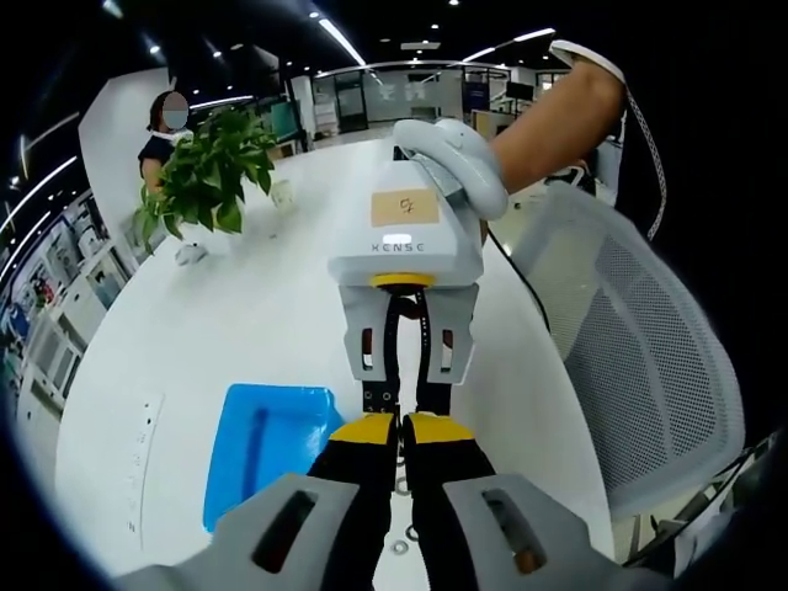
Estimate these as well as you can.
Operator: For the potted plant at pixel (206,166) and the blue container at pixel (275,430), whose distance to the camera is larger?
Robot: The potted plant
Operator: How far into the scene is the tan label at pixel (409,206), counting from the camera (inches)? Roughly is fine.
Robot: 4 in
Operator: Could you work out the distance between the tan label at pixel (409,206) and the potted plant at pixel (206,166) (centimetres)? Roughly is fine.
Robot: 50 cm
